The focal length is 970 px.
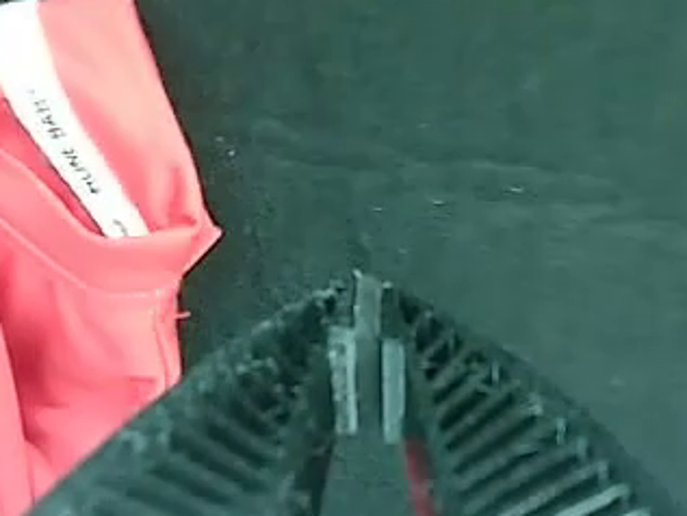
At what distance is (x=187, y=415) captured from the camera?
0.105m

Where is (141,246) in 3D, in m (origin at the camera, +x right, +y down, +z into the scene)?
(-0.044, -0.003, 0.222)

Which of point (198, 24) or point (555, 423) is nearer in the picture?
point (555, 423)

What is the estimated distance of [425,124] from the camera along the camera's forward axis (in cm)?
21.7

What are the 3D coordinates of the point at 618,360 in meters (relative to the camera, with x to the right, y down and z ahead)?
(0.066, 0.025, 0.232)

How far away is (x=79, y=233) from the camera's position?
0.726ft

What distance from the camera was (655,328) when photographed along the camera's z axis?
0.746 feet

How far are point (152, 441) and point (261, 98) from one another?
0.129 metres

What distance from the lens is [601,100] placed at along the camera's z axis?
0.686ft

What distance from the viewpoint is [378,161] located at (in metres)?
0.221

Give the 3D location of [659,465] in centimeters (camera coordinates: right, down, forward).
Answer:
(7.8, 5.1, 24.0)

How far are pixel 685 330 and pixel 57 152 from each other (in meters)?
0.147

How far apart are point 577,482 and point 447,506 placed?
13 millimetres

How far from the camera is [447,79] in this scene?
0.212 metres

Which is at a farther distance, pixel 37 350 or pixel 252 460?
pixel 37 350

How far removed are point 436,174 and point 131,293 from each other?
7.3 centimetres

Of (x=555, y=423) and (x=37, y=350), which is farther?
(x=37, y=350)

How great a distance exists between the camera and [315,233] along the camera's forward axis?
0.754 feet

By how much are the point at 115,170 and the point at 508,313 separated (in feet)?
0.311

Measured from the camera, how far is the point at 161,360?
9.00 inches
